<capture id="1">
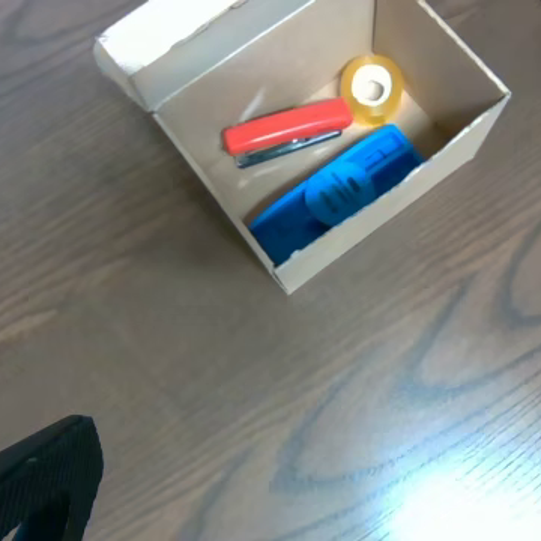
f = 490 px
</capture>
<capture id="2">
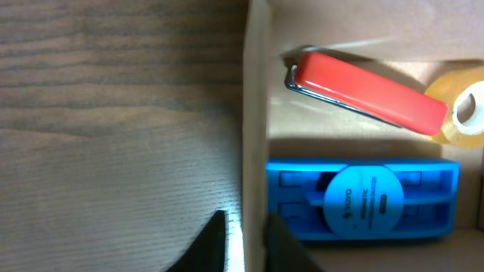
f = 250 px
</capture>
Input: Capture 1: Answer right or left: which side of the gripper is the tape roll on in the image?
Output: right
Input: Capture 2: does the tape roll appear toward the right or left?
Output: right
